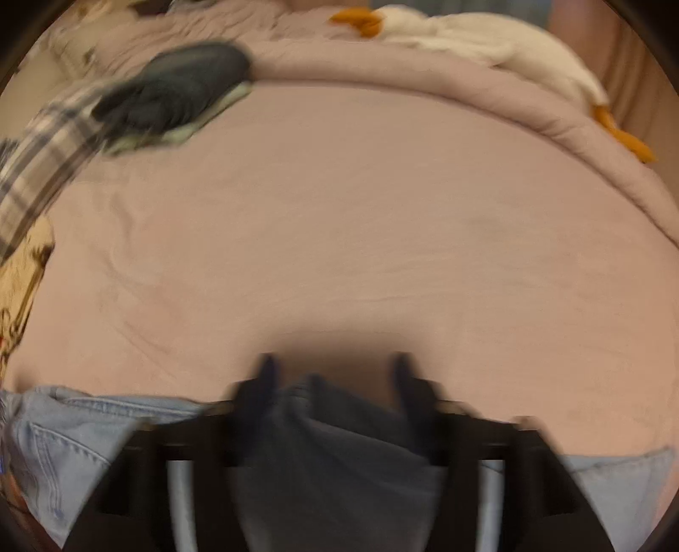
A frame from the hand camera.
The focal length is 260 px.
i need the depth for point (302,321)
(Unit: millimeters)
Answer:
140
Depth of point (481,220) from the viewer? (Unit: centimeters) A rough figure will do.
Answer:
18
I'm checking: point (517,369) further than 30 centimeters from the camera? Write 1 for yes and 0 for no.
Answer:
0
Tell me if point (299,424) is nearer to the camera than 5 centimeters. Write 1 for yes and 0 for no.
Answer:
0
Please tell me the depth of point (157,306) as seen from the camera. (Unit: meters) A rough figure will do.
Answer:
0.14
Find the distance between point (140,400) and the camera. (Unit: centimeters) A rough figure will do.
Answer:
11
